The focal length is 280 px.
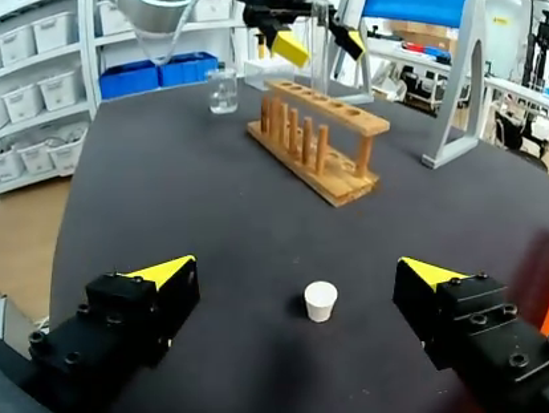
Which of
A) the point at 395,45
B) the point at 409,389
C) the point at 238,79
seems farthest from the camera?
the point at 395,45

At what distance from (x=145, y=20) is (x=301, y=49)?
11.40 inches

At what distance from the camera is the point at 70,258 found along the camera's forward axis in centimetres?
22.2

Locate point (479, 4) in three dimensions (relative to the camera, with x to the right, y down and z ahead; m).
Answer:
(0.279, -0.264, 0.227)

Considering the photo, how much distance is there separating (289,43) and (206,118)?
0.314 metres

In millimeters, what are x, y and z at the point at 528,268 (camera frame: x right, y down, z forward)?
(238, 74, 181)

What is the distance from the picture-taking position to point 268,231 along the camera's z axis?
26.4 cm

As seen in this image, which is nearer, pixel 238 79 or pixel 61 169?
pixel 238 79

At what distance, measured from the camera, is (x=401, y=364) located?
0.485 ft

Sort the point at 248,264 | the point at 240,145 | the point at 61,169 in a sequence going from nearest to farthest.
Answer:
the point at 248,264 < the point at 240,145 < the point at 61,169

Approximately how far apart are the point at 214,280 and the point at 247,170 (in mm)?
176

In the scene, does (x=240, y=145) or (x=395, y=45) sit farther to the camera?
(x=395, y=45)

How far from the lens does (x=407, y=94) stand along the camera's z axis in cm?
312.3

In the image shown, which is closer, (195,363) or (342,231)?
(195,363)

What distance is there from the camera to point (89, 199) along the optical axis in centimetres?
29.9

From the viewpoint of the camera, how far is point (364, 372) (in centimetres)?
14.8

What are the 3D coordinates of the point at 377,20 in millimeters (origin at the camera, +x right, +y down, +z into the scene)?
(1243, -2248, 2705)

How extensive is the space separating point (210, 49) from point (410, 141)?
2.270 meters

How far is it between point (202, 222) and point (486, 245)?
0.287 m

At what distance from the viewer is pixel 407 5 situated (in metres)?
0.326

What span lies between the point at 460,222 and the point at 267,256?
205 millimetres

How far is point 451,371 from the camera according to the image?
0.133 meters

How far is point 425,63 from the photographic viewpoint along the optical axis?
1617 mm
